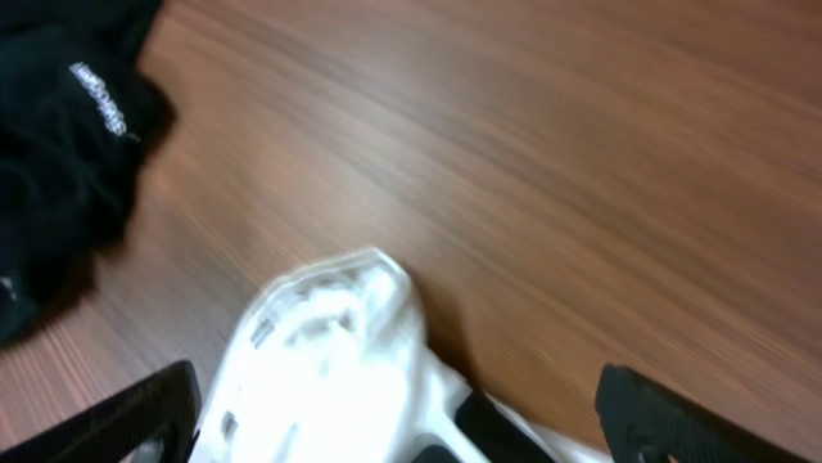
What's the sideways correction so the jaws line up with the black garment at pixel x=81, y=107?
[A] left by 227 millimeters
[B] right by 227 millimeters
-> A
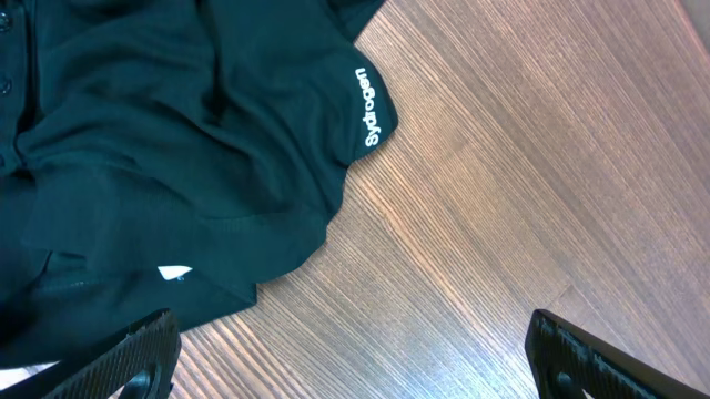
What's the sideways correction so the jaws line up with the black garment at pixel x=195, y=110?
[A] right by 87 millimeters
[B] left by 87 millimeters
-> B
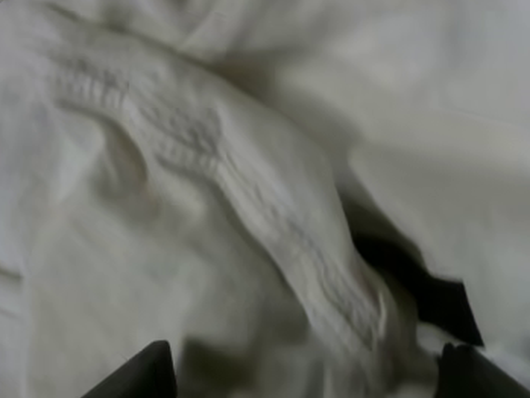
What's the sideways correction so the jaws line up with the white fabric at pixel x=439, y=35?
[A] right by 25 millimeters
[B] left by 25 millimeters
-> A
